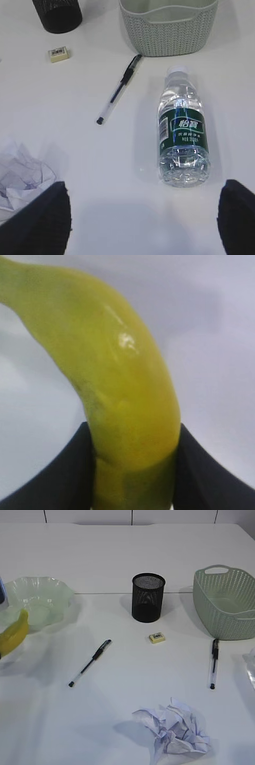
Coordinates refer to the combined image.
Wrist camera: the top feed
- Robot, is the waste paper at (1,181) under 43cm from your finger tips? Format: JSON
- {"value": true}
